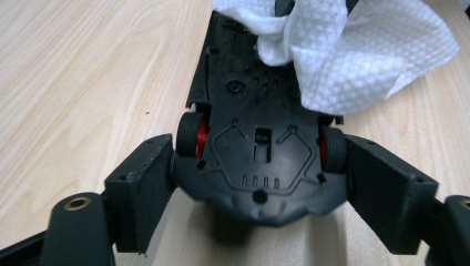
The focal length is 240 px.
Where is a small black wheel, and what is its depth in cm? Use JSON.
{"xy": [334, 149], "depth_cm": 8.1}
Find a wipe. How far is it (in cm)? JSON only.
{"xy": [314, 36], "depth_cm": 9.4}
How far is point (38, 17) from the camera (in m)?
0.21
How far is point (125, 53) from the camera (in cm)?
17.7
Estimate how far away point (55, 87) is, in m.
0.16
